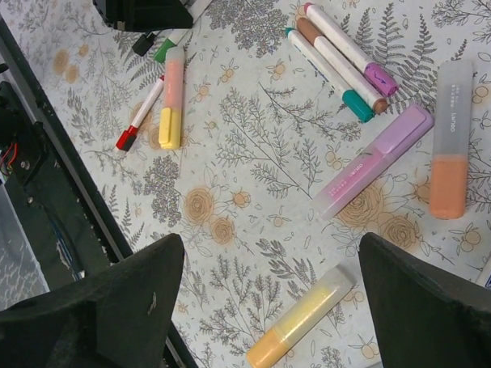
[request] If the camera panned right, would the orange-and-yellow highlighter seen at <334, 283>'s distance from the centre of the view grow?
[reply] No.
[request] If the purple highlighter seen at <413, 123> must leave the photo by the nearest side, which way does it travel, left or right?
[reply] Right.
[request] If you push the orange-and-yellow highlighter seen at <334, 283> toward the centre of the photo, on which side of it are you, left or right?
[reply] Right.
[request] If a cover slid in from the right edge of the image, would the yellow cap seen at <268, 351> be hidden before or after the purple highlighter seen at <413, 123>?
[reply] After.
